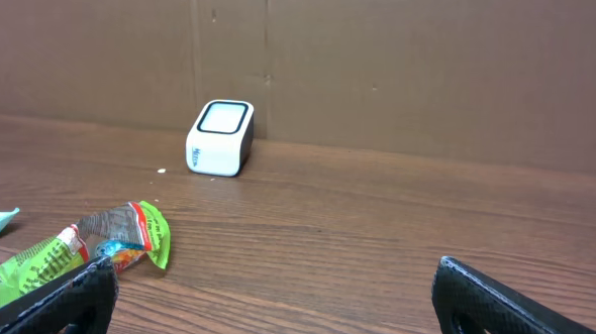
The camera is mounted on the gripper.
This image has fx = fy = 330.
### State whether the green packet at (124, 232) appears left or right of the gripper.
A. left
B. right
A

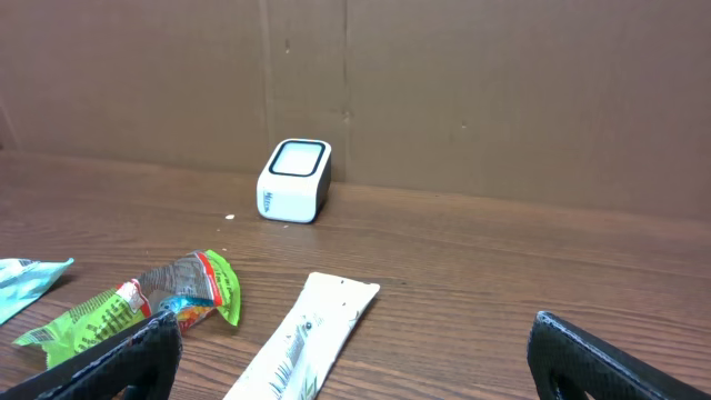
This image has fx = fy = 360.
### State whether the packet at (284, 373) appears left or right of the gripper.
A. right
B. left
B

